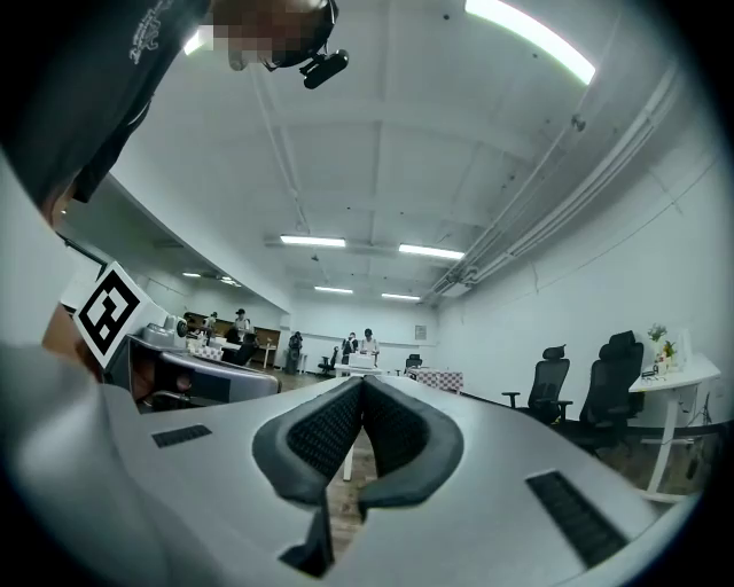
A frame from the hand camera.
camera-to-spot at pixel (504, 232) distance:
2.67 metres.
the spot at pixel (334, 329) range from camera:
6.16 metres.
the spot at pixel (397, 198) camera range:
3.02 metres.
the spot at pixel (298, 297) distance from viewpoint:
6.46 metres.
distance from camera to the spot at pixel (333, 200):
3.16 metres.
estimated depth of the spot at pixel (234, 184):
2.65 metres.
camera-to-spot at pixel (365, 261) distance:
4.96 metres.
